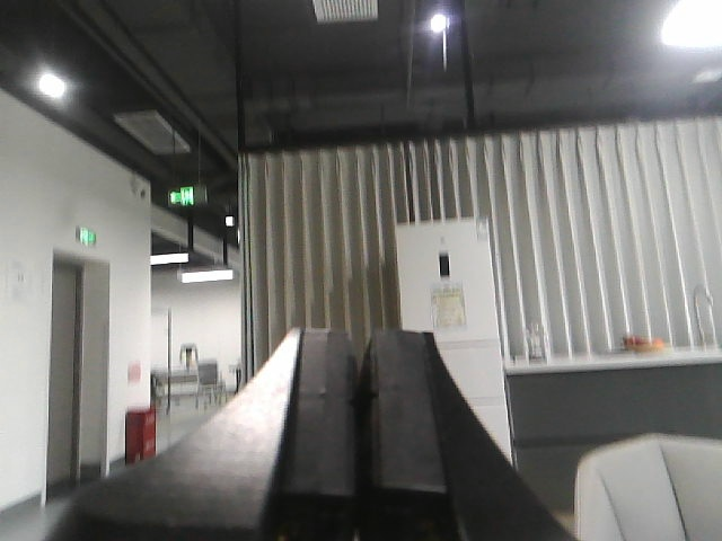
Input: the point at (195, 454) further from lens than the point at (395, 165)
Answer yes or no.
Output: no
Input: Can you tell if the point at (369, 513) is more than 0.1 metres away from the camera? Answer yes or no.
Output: no
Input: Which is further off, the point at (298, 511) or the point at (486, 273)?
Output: point at (486, 273)
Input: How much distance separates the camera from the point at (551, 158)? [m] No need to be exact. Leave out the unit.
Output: 4.06
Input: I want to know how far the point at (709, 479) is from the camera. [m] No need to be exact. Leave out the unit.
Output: 1.09
